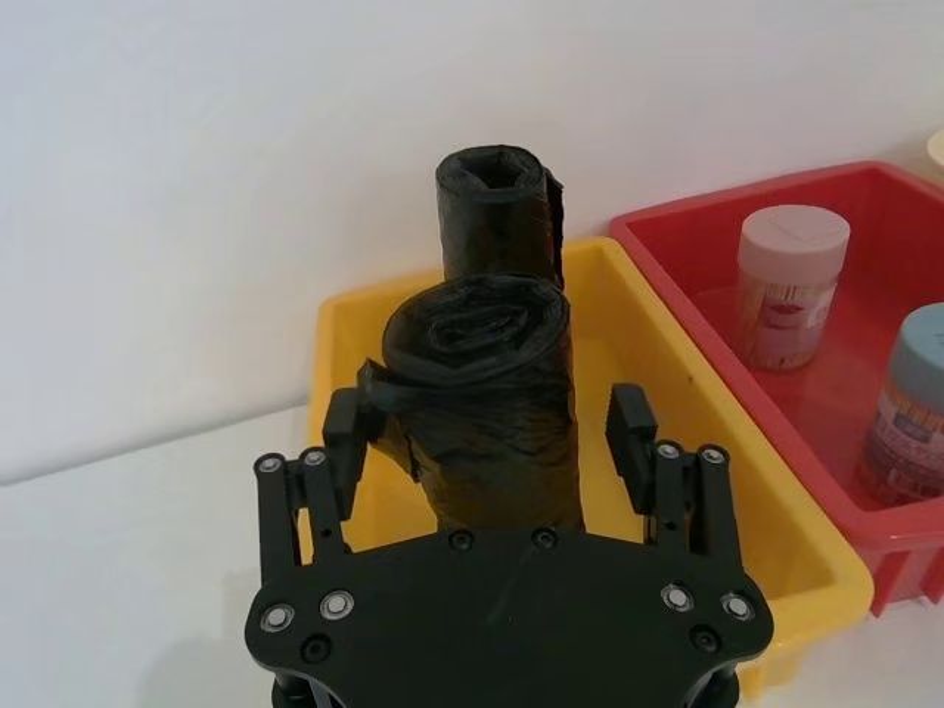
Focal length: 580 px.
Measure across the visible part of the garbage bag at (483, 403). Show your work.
Actual size ≈ 5.1 cm
Edge pixels: (372, 411), (572, 398)
Size in pixels = √((572 − 372)² + (411 − 398)²) = 200 px
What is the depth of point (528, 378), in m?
0.14
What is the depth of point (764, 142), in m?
0.37
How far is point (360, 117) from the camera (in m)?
0.29
